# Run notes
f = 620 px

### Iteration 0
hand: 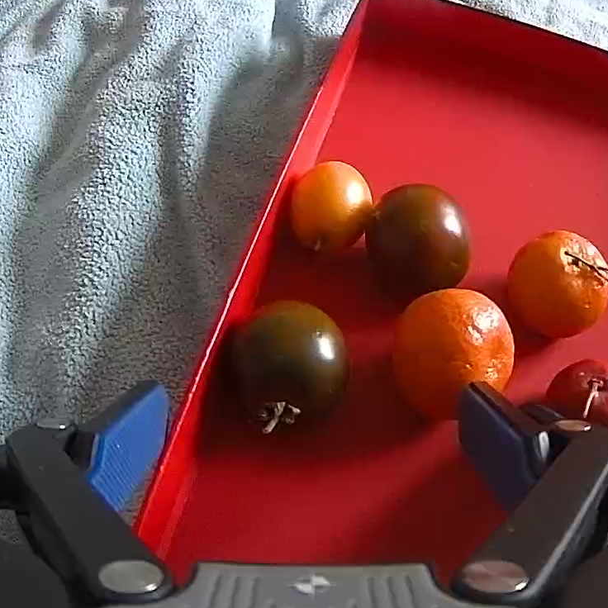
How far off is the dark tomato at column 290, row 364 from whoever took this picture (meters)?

0.176


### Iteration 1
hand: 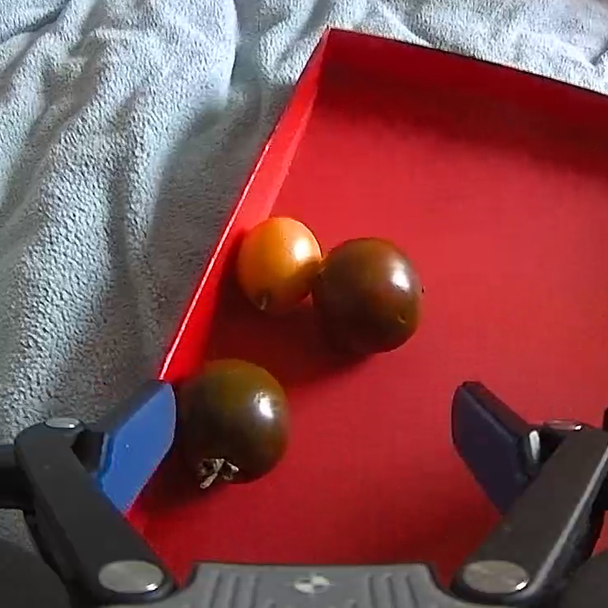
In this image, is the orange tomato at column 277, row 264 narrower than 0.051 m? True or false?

true

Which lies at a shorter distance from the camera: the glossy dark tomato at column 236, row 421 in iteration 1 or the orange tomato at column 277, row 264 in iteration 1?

glossy dark tomato

